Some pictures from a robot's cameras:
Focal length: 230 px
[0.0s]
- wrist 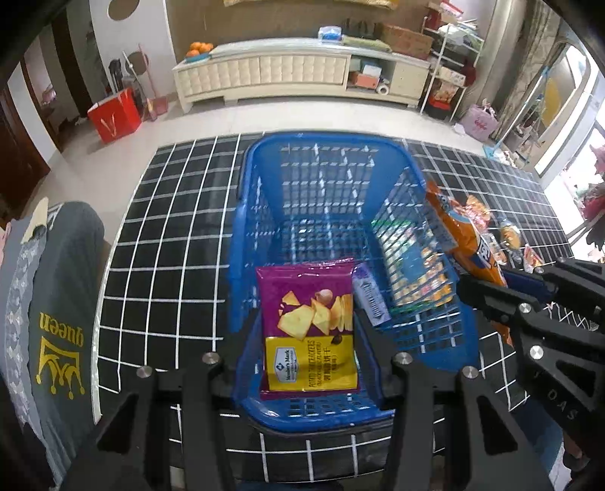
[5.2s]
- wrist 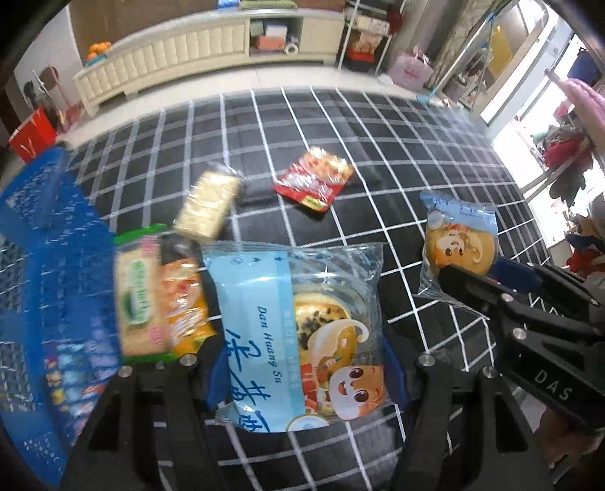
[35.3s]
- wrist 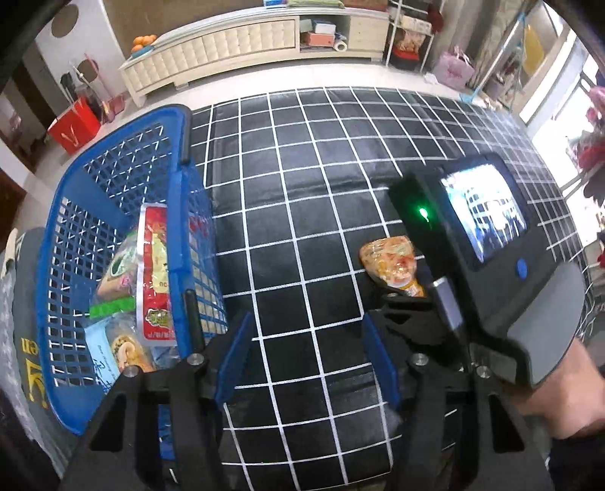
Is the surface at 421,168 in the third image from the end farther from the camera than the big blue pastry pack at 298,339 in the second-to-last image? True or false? true
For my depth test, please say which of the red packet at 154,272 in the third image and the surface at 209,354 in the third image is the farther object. the red packet at 154,272 in the third image
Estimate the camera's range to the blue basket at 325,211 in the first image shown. 33.7 centimetres
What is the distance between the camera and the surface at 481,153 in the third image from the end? 124.1 centimetres
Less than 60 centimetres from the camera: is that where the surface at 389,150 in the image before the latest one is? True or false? true
